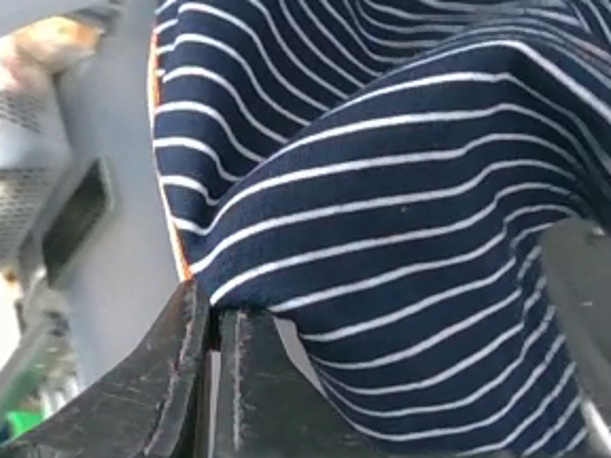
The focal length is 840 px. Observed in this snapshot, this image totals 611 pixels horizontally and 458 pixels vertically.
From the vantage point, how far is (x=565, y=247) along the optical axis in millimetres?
435

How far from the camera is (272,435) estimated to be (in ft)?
0.263

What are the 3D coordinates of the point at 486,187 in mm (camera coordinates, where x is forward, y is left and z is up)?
(143, -30, 7)

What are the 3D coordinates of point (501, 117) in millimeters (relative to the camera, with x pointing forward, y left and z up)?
(143, -33, 19)

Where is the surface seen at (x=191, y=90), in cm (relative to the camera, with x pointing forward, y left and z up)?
(14.1, 1.9, 2.4)

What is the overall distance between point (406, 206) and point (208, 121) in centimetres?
3.6

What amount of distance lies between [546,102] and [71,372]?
2.460ft

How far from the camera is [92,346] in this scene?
0.796 metres

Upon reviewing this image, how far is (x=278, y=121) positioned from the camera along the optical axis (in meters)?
0.148

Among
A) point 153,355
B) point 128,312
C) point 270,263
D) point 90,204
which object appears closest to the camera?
point 153,355

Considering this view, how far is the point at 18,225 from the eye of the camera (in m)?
0.870

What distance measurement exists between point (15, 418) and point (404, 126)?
2.665 feet

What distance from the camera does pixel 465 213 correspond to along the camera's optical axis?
0.460 ft

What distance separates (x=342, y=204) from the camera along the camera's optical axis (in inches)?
5.25

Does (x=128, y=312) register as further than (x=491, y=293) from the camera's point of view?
Yes

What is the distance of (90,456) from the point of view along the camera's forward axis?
2.83 inches

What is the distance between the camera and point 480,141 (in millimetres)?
141

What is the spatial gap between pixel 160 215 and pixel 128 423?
65.8cm

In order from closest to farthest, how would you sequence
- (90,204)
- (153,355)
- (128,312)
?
(153,355), (128,312), (90,204)

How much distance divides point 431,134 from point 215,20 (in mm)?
43

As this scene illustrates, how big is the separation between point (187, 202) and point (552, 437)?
75 mm

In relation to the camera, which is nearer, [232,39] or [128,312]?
[232,39]

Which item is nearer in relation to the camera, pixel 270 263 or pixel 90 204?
pixel 270 263
